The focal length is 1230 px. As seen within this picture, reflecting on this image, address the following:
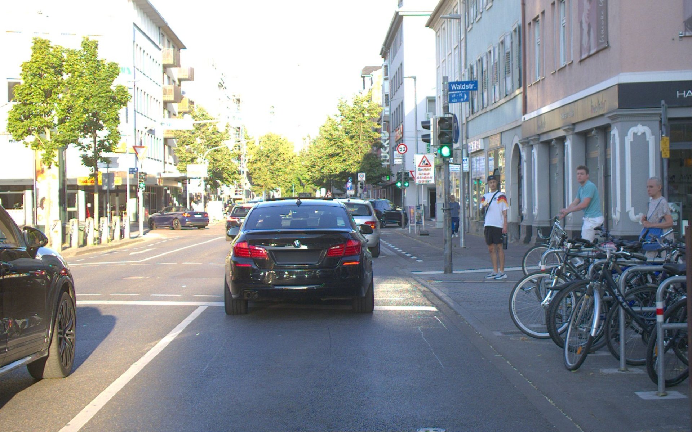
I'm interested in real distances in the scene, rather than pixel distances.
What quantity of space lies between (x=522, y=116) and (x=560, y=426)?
3383 centimetres

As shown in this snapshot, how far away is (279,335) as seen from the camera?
527 inches

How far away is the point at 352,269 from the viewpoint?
47.0ft

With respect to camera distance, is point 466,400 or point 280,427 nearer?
point 280,427

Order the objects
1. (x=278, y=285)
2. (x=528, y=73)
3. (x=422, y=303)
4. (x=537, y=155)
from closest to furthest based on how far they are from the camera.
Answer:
1. (x=278, y=285)
2. (x=422, y=303)
3. (x=537, y=155)
4. (x=528, y=73)

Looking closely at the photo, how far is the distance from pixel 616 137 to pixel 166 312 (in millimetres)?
15616

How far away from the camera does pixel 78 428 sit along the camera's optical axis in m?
8.18

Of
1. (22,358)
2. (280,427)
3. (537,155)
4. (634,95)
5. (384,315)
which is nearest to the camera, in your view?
(280,427)

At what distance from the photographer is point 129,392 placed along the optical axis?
966 centimetres

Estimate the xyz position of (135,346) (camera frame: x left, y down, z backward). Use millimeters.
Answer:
(2115, 1362, -12558)

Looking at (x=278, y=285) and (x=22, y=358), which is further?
(x=278, y=285)

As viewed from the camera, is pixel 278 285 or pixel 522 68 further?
pixel 522 68

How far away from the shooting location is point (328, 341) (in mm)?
12965

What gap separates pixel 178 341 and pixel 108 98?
129 ft

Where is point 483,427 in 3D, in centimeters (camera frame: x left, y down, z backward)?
(-92, 142, -817)

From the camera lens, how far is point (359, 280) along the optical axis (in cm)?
1451

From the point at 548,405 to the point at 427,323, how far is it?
17.8 ft

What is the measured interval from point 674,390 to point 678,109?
52.1 feet

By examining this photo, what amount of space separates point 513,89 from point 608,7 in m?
15.6

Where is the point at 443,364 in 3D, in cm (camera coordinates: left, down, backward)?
(-89, 137, -1109)

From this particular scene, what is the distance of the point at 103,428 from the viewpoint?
26.4ft

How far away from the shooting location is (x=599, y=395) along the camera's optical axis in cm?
921

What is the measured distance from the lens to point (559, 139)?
113 ft
